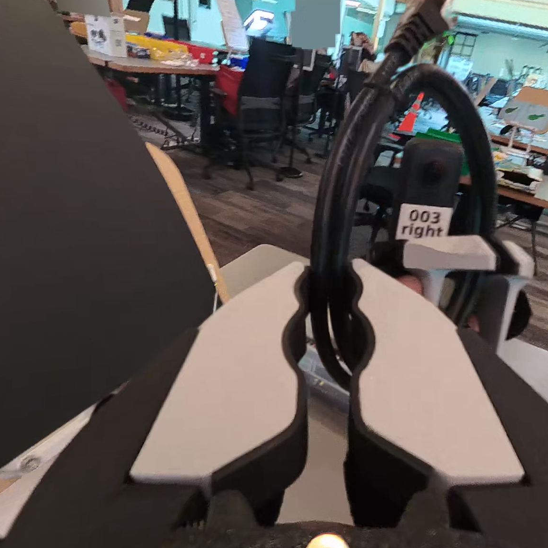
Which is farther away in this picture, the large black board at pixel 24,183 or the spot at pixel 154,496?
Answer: The large black board at pixel 24,183 is further away.
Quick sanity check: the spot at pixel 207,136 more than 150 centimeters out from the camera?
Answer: yes
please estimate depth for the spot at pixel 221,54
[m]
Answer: Depth: 4.085 meters.
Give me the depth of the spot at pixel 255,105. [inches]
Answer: Roughly 118.6 inches.
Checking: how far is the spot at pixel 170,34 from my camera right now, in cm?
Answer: Approximately 504.4 centimeters.
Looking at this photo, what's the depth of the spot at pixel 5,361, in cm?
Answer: Close to 32.3 centimeters.
